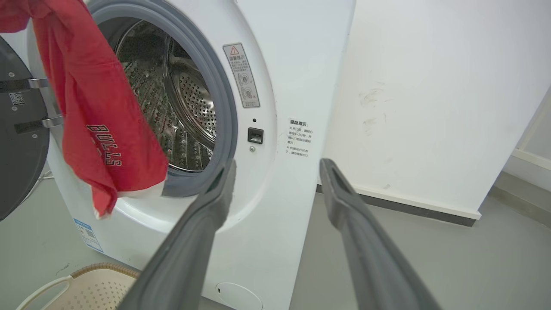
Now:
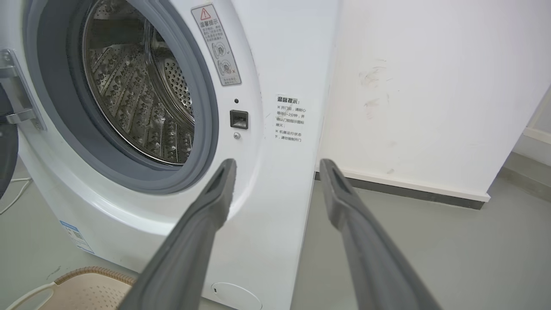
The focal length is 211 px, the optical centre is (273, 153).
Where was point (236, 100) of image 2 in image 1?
[254, 120]
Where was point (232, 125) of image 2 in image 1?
[249, 139]
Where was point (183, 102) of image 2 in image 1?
[194, 113]
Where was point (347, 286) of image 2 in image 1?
[342, 294]
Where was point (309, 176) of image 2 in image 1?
[312, 188]
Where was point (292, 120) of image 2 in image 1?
[301, 139]
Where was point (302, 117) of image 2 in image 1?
[309, 137]
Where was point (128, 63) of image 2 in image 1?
[147, 75]
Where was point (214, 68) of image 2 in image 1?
[238, 93]
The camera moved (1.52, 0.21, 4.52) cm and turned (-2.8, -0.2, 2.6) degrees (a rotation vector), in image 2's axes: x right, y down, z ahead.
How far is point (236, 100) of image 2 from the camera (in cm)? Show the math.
In image 1: (254, 120)
Lens distortion: small
With the camera's turn undone = (254, 120) rotated by (2.8, 0.2, -2.6) degrees = (253, 110)
Parallax in x = 253 - 236 = 17 px
Pixels from centre = 253 - 273 = -20 px
Depth = (focal length * move right - pixels from centre * move ahead) / parallax = (211 * 1.52 - (-20) * 4.52) / 17 = (320.72 - (-90.4)) / 17 = 411.12 / 17 = 24.2 cm
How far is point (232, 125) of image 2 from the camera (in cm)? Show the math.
In image 1: (249, 139)
Lens distortion: small
With the camera's turn undone = (249, 139) rotated by (2.8, 0.2, -2.6) degrees = (249, 130)
Parallax in x = 249 - 232 = 17 px
Pixels from centre = 249 - 273 = -24 px
Depth = (focal length * move right - pixels from centre * move ahead) / parallax = (211 * 1.52 - (-24) * 4.52) / 17 = (320.72 - (-108.48)) / 17 = 429.2 / 17 = 25.2 cm
